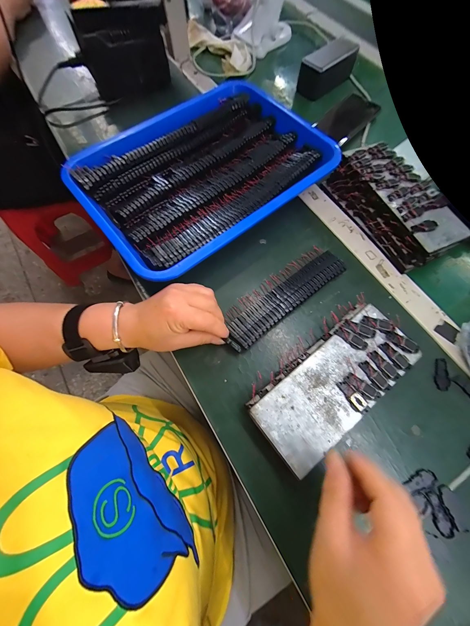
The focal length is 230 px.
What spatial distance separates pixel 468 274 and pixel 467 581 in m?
0.355

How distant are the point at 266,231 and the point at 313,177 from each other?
99 millimetres

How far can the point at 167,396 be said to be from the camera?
0.461 meters

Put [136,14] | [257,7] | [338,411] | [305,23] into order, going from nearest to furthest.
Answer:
[338,411]
[136,14]
[257,7]
[305,23]

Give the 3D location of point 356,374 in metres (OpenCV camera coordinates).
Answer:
(0.135, 0.068, 0.258)

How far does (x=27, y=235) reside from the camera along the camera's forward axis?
951mm

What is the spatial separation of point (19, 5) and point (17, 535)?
115.5 centimetres

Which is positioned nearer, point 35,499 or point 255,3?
point 35,499

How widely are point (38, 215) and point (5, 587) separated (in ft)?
3.709

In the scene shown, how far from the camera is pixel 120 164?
1.119ft

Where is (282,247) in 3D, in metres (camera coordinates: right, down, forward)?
(0.071, -0.099, 0.350)

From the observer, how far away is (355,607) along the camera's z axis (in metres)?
0.134

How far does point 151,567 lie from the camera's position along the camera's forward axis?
18.3 centimetres

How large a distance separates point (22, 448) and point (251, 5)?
0.879 meters

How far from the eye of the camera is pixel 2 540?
0.469 feet

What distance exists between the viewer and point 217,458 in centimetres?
39.2

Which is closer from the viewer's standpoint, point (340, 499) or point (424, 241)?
point (340, 499)

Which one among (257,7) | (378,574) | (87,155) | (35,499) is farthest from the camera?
(257,7)

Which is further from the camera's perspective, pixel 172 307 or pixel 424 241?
pixel 424 241

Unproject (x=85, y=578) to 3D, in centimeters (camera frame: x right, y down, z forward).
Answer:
(-10.3, 18.3, 16.1)

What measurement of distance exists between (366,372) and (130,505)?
263 mm

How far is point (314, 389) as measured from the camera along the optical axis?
0.254m

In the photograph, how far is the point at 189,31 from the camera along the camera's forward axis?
1.710 feet
